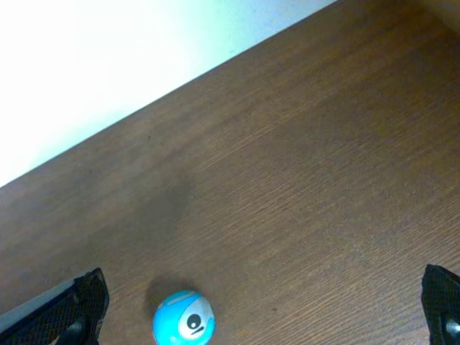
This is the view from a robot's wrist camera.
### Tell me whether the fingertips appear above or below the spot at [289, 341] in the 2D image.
The fingertips appear above the spot at [289, 341] in the 2D image.

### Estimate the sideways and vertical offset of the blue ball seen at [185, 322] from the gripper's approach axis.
The gripper should go 65 millimeters left and 170 millimeters down.

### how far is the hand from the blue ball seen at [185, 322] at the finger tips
Close to 222 millimeters.

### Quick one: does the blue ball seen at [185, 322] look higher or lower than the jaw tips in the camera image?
In the camera image, the blue ball seen at [185, 322] appears lower than the jaw tips.

